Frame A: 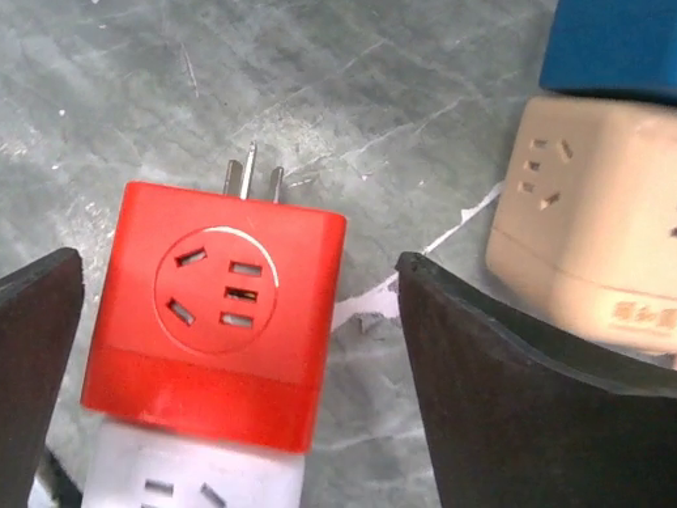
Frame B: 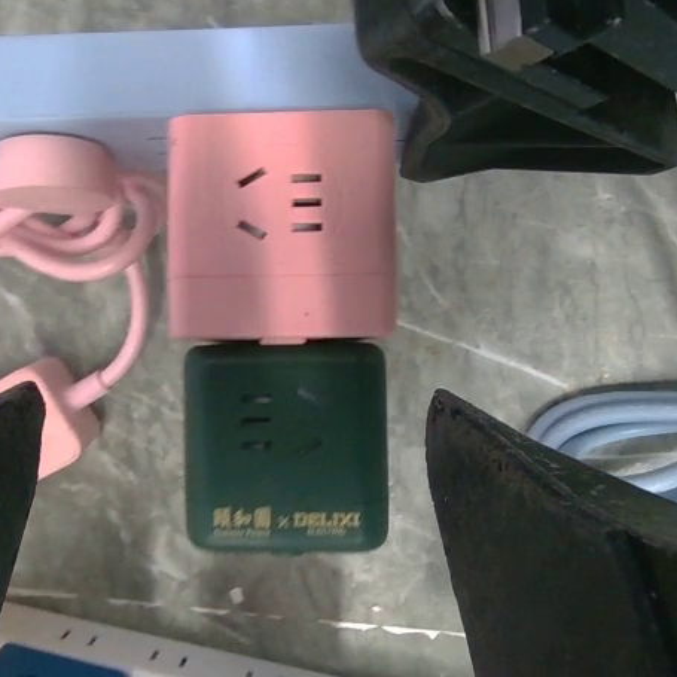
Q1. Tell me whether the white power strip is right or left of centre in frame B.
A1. Left.

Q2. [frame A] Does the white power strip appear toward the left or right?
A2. Left.

